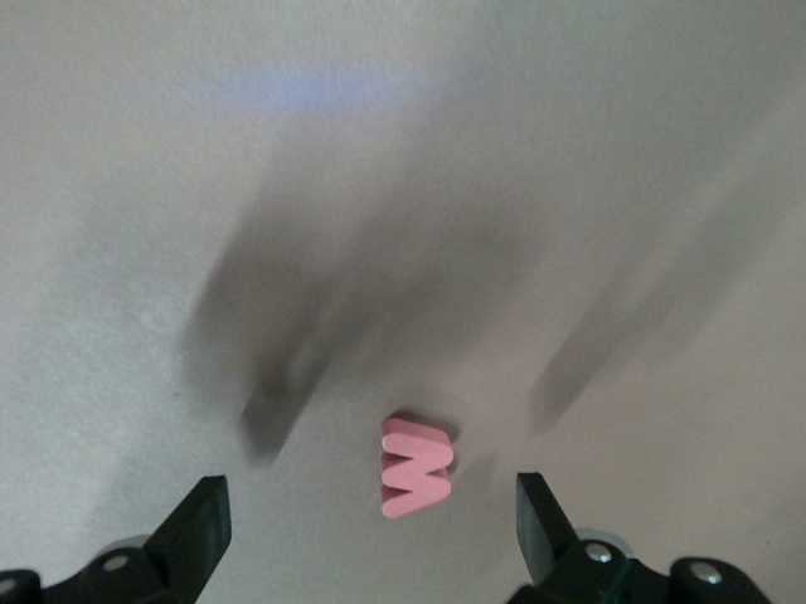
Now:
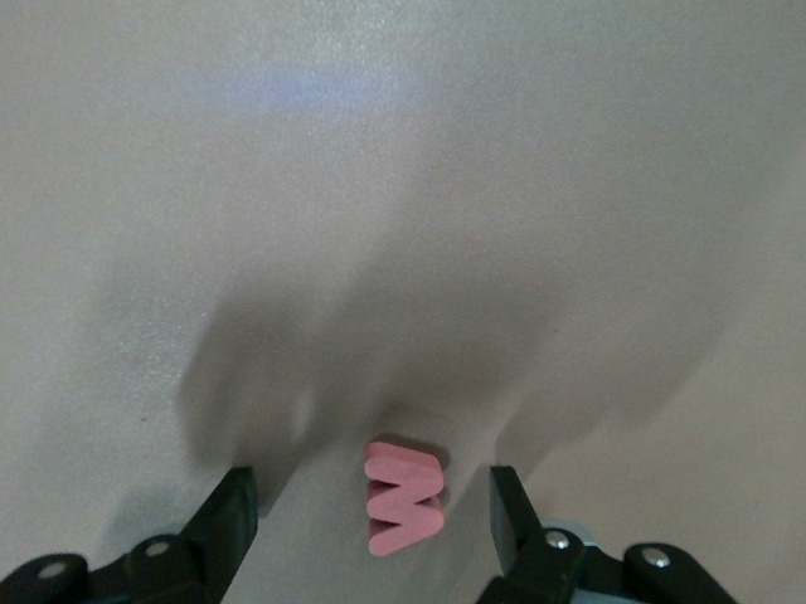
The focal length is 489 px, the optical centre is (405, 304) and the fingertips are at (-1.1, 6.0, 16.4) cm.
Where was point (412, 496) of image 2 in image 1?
[423, 468]
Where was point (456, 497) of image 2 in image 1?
[464, 465]
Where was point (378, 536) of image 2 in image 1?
[390, 501]
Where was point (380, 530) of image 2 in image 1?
[393, 496]
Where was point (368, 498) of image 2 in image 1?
[382, 468]
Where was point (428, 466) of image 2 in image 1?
[440, 441]
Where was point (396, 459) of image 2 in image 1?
[410, 436]
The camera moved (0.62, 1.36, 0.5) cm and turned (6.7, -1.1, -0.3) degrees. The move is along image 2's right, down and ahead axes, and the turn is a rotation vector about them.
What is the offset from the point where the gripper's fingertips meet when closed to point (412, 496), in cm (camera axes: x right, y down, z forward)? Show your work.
Same point in image 1: (423, 468)
Lens distortion: small
Corrected for the turn = (423, 468) rotated by (-6.7, 1.1, 0.3) degrees = (432, 535)
Disparity in y = 535 - 496 = 39 px
Pixels from centre = 535 - 304 = 231 px
Depth = (focal length · move down - pixels from centre · move ahead) / disparity = (489 · 1.36 - 231 · 0.5) / 39 = (665.04 - 115.5) / 39 = 549.54 / 39 = 14.1 cm
Right of the camera = (x - centre x) · depth / focal length = (412 - 405) · 14.1 / 489 = 0.2 cm
Down from the camera = (y - centre y) · depth / focal length = (496 - 304) · 14.1 / 489 = 5.5 cm
From the fingertips = (right, down, depth) - fingertips = (0.2, 5.5, 14.1) - (-1.1, 6.0, 16.4) = (1.3, -0.5, -2.3) cm
Between the fingers? yes
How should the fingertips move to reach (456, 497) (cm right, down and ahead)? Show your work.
Same point in image 1: (464, 465)
Lens distortion: small
Corrected for the turn = (464, 465) rotated by (-6.7, 1.1, 0.3) degrees = (476, 532)
Disparity in y = 532 - 497 = 35 px
Pixels from centre = 532 - 304 = 228 px
Depth = (focal length · move down - pixels from centre · move ahead) / disparity = (489 · 1.36 - 228 · 0.5) / 35 = (665.04 - 114) / 35 = 551.04 / 35 = 15.7 cm
Right of the camera = (x - centre x) · depth / focal length = (456 - 405) · 15.7 / 489 = 1.6 cm
Down from the camera = (y - centre y) · depth / focal length = (497 - 304) · 15.7 / 489 = 6.2 cm
From the fingertips = (right, down, depth) - fingertips = (1.6, 6.2, 15.7) - (-1.1, 6.0, 16.4) = (2.7, 0.2, -0.7) cm
Between the fingers? maybe
